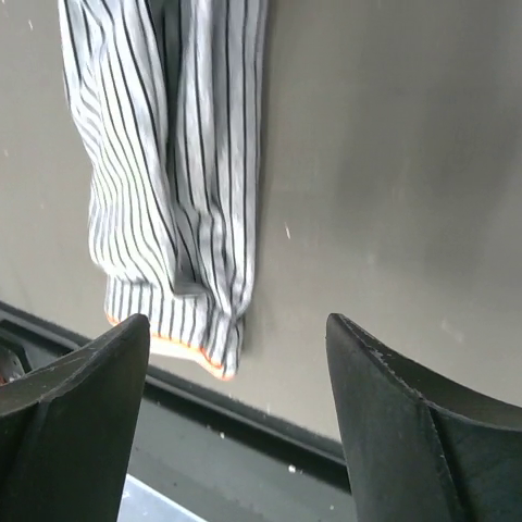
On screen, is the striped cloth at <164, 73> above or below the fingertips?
In the camera image, the striped cloth at <164, 73> is above the fingertips.
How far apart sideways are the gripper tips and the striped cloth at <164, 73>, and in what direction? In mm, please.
That's 26 millimetres left.
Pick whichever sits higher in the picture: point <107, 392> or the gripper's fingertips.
In the picture, the gripper's fingertips appear higher than point <107, 392>.
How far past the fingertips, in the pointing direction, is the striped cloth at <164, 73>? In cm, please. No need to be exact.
About 7 centimetres, forward only.
